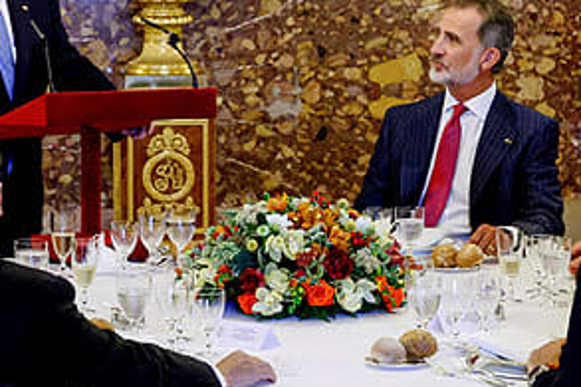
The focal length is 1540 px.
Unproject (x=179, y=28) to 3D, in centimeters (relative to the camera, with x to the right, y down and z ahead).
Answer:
(-52, -77, 719)

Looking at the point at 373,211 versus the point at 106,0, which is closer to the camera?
the point at 373,211

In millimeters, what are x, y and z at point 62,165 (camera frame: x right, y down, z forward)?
(-1098, -134, 7408)

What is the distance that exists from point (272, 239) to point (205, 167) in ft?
11.7

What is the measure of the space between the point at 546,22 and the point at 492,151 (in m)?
3.07

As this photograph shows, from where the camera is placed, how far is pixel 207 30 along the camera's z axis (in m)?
7.36

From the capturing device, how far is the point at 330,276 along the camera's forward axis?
132 inches

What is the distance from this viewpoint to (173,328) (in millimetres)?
3114

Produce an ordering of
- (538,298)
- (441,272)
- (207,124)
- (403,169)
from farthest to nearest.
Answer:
(207,124) → (403,169) → (538,298) → (441,272)

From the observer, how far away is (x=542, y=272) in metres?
3.68

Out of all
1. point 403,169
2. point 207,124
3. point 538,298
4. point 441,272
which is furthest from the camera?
point 207,124

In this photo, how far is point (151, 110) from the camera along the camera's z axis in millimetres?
4060

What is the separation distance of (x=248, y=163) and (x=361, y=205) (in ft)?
9.24

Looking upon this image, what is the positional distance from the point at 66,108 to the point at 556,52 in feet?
13.9

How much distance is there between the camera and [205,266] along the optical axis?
3.42 metres

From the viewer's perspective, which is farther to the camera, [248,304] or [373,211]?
[373,211]

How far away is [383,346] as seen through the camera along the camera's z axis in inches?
118

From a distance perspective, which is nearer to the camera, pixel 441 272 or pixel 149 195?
pixel 441 272

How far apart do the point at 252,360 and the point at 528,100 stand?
194 inches

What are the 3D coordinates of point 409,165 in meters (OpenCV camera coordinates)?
(0.36, -0.09, 4.73)

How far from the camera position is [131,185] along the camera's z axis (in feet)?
22.5

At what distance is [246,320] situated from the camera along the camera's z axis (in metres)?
3.37

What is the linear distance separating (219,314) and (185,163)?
155 inches
